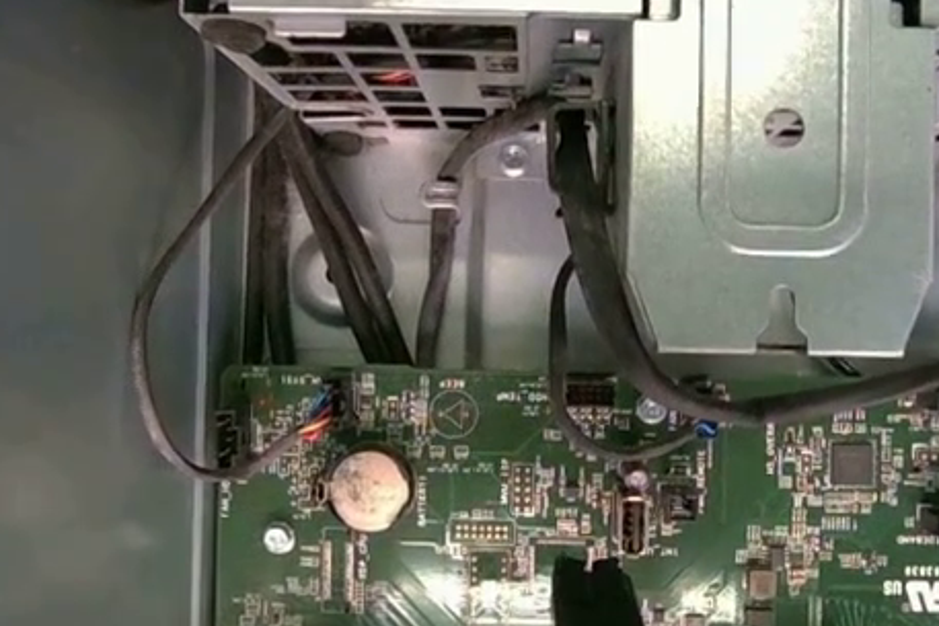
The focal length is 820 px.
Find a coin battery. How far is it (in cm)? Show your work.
Position in the image: (372, 489)
Endpoints: (340, 462), (397, 518)
Span in pixels = sqrt((397 - 340)^2 + (518 - 462)^2) = 80 px
Real span: about 2.0 cm
Depth = focal length * real span / span in pixels = 820 * 2.0 / 80 = 20.5 cm
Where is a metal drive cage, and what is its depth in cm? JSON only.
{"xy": [783, 103], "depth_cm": 12.9}
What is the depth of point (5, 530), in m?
0.130
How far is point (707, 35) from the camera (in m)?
0.130
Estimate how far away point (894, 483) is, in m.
0.211
